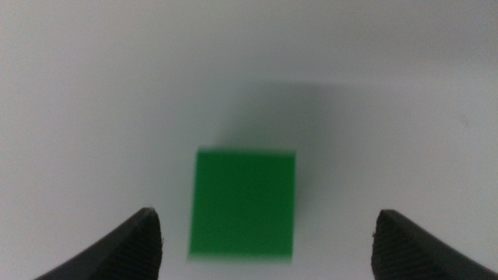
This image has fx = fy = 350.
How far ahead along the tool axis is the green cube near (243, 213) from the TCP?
about 4.2 cm
